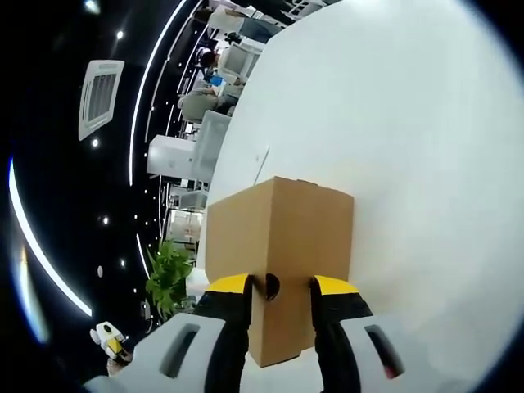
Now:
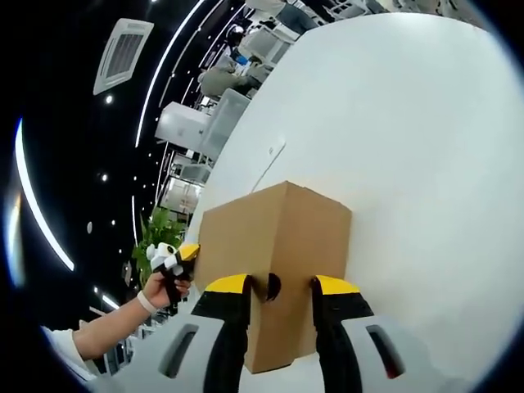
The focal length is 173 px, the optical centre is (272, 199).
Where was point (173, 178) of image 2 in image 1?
[173, 210]
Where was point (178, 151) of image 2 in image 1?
[172, 182]
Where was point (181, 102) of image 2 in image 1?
[166, 134]
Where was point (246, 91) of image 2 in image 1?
[225, 110]
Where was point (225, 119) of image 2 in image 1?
[211, 141]
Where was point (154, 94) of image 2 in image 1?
[138, 130]
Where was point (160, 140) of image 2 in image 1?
[153, 175]
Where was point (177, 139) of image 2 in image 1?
[169, 171]
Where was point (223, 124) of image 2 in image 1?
[210, 147]
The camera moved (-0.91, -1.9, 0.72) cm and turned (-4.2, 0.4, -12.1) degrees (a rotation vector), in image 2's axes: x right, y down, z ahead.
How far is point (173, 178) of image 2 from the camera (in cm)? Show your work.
In image 1: (173, 210)
Lens distortion: too large to triangulate
Estimated depth ≈ 556.6 cm
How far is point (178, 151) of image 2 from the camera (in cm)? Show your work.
In image 1: (172, 182)
Lens distortion: too large to triangulate
Estimated depth ≈ 503.9 cm
